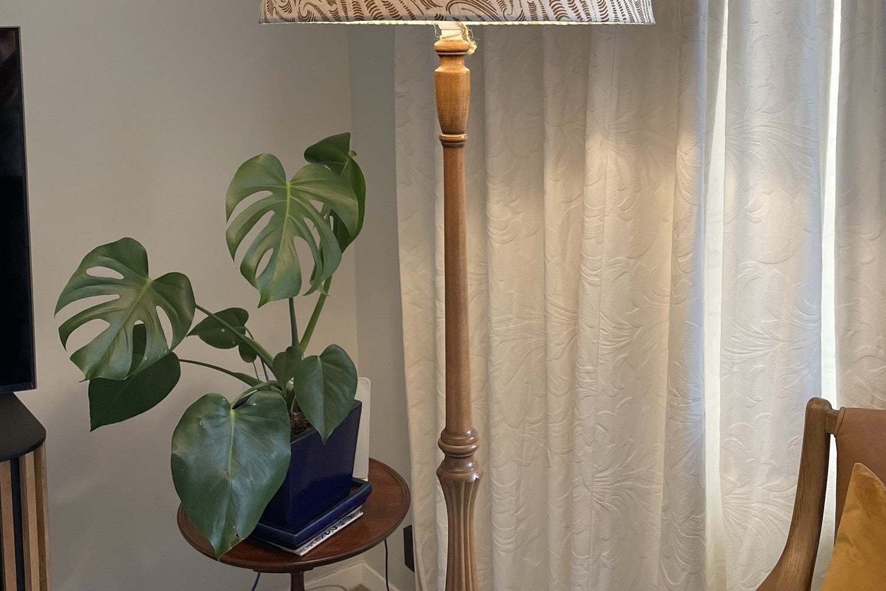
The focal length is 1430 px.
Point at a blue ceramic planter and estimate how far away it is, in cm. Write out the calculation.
Location: (315, 475)
Edges: (278, 528), (360, 405)
Span in the image = √((360 − 278)² + (528 − 405)²) = 148 px
Actual span ≈ 21.6 cm
Depth = focal length × actual span ÷ span in the image = 1430 × 21.6 ÷ 148 = 208.7 cm
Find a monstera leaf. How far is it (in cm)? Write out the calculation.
Location: (229, 464)
Edges: (214, 552), (252, 394)
Span in the image = √((252 − 214)² + (552 − 394)²) = 163 px
Actual span ≈ 21.3 cm
Depth = focal length × actual span ÷ span in the image = 1430 × 21.3 ÷ 163 = 186.9 cm
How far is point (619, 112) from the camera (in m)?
2.050
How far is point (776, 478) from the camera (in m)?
1.891
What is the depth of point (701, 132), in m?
1.933
